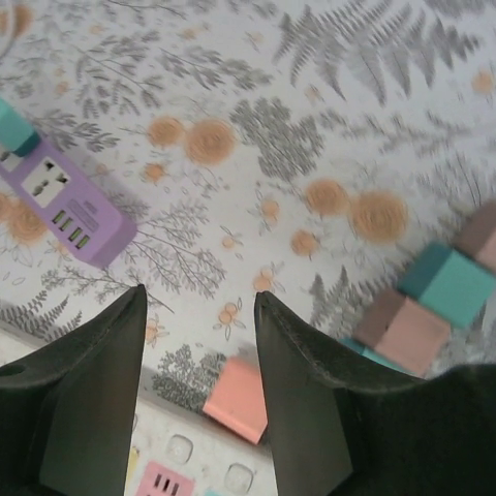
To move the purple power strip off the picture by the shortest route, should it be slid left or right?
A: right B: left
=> B
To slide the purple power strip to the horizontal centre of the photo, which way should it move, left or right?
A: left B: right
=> B
